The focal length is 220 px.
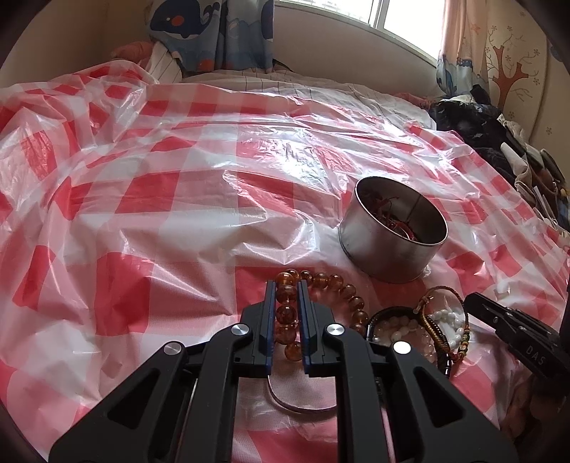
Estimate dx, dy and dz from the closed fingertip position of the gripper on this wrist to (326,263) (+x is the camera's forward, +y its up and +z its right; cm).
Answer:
(3.2, 1.2, 3.2)

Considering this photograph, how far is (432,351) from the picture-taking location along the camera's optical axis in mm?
116

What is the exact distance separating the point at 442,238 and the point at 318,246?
0.116 m

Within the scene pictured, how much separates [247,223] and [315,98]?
62.5 cm

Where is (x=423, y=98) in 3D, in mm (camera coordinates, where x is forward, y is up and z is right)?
(942, 810, 845)

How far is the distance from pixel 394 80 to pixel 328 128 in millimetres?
1010

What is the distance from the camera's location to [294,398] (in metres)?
0.092

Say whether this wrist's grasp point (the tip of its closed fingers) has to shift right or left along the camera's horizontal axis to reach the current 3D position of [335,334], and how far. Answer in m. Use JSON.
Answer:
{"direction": "right", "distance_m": 0.020}

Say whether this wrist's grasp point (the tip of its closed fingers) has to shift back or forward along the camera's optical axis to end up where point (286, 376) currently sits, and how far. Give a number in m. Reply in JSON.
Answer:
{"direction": "back", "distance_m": 0.028}

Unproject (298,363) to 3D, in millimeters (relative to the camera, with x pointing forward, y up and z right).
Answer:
(110, -75, 9)

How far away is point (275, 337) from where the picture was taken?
0.367ft

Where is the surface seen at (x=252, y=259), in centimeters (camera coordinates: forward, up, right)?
(14.8, -1.8, -2.1)

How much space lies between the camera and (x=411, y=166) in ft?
1.122

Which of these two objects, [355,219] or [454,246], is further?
[454,246]

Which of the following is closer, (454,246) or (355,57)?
(454,246)

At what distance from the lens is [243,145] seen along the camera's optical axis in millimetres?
282

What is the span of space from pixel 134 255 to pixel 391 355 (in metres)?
0.148

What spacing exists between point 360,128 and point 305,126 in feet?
0.568

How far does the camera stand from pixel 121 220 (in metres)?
0.142

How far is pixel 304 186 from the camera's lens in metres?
0.223

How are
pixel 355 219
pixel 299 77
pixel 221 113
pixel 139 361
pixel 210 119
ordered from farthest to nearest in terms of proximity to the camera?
1. pixel 299 77
2. pixel 221 113
3. pixel 210 119
4. pixel 355 219
5. pixel 139 361

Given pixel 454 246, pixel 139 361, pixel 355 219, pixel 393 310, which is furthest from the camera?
pixel 454 246

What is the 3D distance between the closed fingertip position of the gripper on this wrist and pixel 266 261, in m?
0.027

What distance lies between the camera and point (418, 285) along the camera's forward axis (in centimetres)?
17.1

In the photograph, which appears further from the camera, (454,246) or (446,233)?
(454,246)

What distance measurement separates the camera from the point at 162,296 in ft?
0.368

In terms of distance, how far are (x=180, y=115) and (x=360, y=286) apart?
455 millimetres
